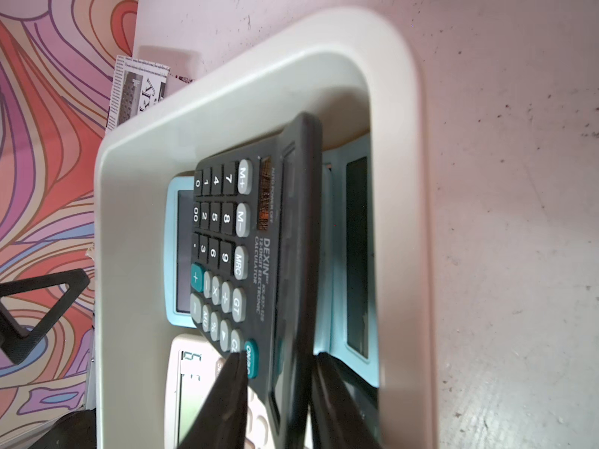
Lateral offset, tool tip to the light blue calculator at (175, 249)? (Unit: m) 0.087 m to the left
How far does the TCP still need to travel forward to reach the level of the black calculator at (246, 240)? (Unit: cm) 4.0 cm
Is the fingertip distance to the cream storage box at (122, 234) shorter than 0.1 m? no
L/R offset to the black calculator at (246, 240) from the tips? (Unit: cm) 1.8 cm to the left
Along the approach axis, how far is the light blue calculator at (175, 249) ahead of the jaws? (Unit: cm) 10.9 cm
